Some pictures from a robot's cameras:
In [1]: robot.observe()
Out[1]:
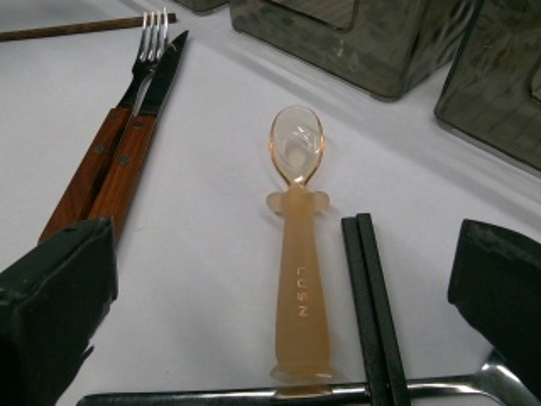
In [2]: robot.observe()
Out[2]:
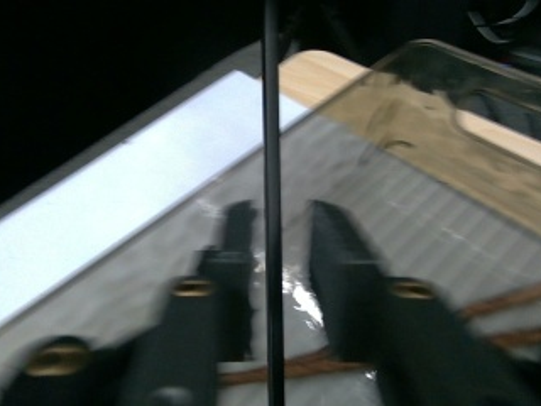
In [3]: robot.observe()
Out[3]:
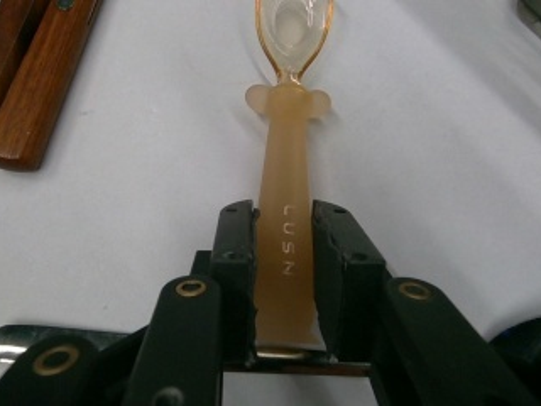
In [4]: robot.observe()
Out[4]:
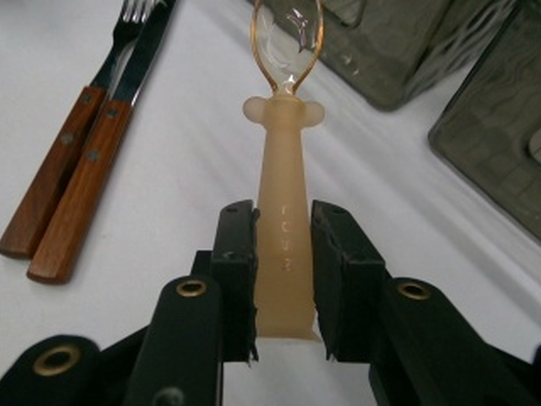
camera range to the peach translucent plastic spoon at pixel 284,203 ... 9.0cm.
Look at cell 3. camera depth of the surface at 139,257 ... 10.9cm.
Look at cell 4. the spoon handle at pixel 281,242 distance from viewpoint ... 8.7cm.
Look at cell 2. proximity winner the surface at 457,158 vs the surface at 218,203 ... The surface at 218,203.
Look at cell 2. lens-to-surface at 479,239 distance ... 21.6cm.
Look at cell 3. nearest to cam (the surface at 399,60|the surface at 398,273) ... The surface at 398,273.
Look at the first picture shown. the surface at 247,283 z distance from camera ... 14.7cm.
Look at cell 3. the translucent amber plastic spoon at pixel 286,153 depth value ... 9.3cm.
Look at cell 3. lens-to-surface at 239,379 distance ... 10.0cm.
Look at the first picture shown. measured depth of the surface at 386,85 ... 21.2cm.
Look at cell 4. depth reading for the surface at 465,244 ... 16.8cm.
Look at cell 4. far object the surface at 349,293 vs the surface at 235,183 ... The surface at 235,183.
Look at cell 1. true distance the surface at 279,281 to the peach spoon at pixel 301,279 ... 0.8cm.
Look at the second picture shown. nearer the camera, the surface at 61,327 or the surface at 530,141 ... The surface at 61,327.
